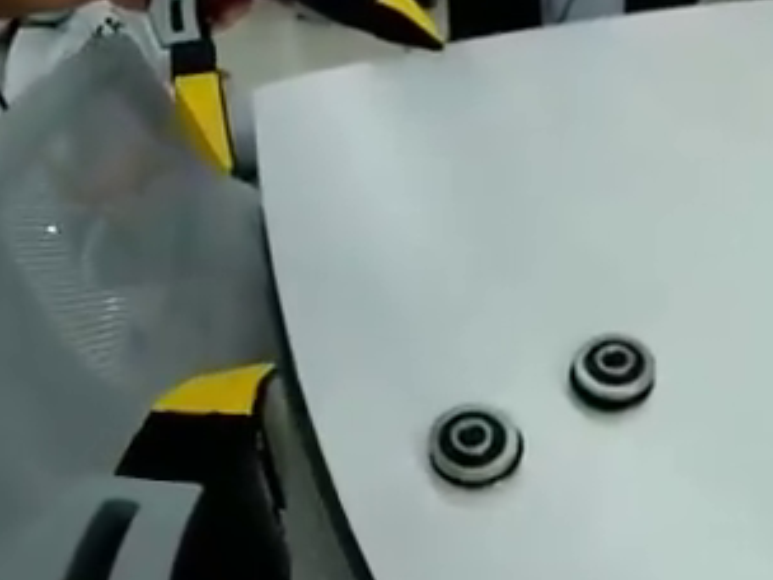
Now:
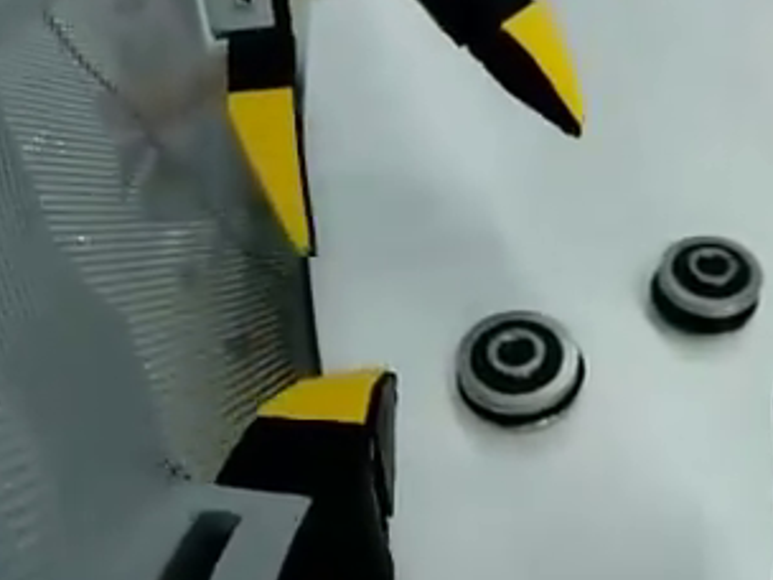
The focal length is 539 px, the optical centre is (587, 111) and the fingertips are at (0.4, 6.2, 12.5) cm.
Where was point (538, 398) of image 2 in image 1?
[491, 468]
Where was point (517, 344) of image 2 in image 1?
[472, 430]
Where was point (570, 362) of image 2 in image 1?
[512, 441]
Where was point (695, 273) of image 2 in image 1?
[601, 367]
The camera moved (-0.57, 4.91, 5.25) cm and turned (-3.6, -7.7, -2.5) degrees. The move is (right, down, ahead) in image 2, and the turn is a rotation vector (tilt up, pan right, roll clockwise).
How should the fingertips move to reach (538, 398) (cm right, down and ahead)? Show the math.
Match in image 1: (491, 468)
Lens distortion: too large to triangulate
Depth ≈ 15.1 cm
Right of the camera ≈ -1.5 cm
Down from the camera ≈ 9.0 cm
Offset = (right, down, depth) − fingertips = (-1.5, 9.0, 15.1) − (0.4, 6.2, 12.5) = (-1.9, 2.8, 2.6) cm
Would the fingertips close on that exact spot? no
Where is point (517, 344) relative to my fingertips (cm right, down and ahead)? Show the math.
Match in image 1: (472, 430)
Lens distortion: too large to triangulate
Depth ≈ 16.8 cm
Right of the camera ≈ -2.3 cm
Down from the camera ≈ 7.8 cm
Offset = (right, down, depth) − fingertips = (-2.3, 7.8, 16.8) − (0.4, 6.2, 12.5) = (-2.7, 1.6, 4.3) cm
Would the fingertips close on that exact spot? no
